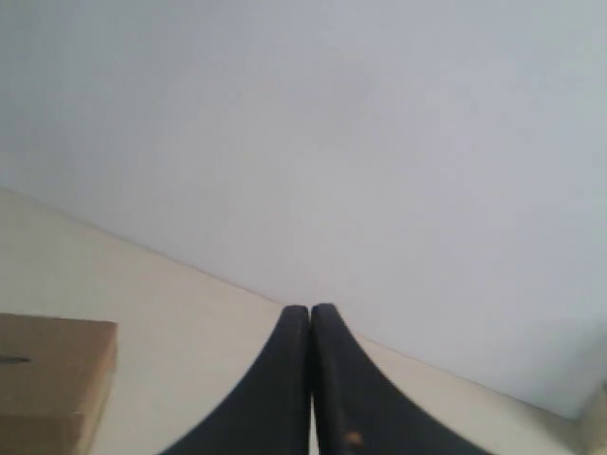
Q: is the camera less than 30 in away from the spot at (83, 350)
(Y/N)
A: Y
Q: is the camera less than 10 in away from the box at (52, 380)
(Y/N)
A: N
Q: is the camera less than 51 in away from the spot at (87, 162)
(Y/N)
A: Y
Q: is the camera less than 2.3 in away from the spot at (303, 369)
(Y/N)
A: N
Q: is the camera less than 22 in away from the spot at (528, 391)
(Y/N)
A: N
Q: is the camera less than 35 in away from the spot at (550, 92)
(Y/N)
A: Y
